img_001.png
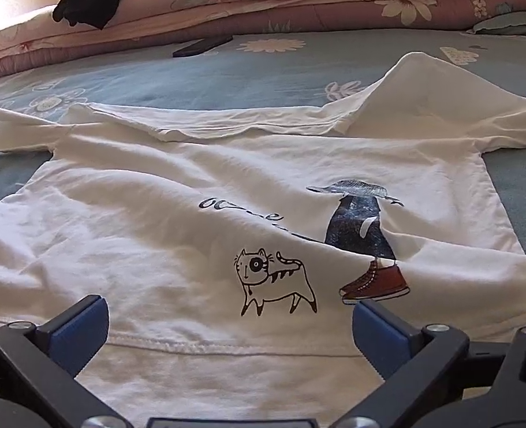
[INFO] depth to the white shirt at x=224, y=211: 27.8 cm.
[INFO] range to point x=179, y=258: 28.1 cm.
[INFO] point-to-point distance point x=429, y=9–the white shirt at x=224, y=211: 95.1 cm.
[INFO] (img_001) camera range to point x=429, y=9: 94.0 cm.
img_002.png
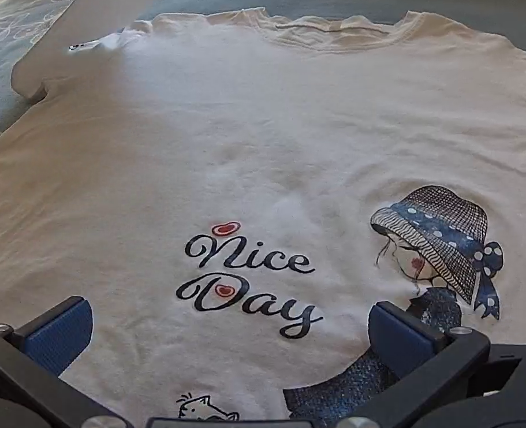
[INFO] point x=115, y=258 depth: 21.6 cm.
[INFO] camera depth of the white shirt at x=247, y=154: 26.9 cm.
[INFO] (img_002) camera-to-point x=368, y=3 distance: 46.8 cm.
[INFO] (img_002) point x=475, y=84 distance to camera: 30.5 cm.
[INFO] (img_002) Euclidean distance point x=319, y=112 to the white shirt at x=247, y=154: 6.7 cm.
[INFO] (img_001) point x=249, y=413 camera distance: 18.5 cm.
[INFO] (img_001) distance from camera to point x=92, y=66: 97.4 cm.
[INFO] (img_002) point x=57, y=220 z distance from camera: 24.1 cm.
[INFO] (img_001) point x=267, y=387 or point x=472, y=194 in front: Point x=267, y=387.
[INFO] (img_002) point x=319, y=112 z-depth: 29.8 cm.
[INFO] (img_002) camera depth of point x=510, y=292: 17.6 cm.
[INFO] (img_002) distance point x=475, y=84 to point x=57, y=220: 32.3 cm.
